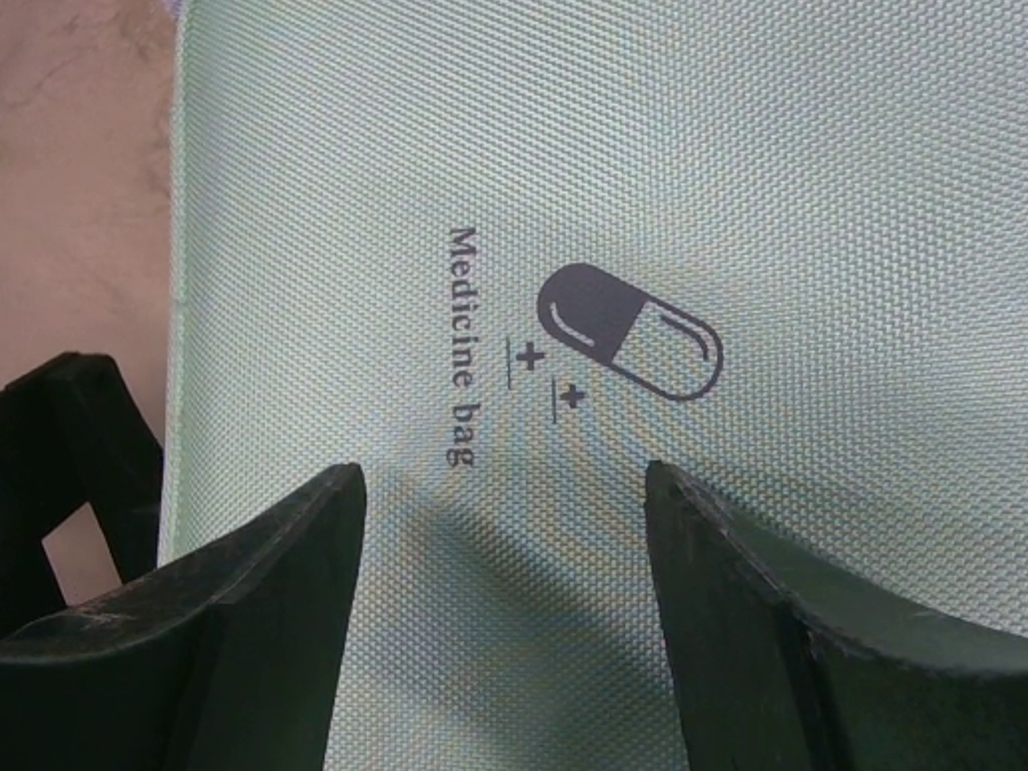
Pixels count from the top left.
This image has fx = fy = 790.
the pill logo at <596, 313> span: 40mm.
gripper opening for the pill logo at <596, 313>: 16mm.
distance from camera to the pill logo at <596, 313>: 157mm.
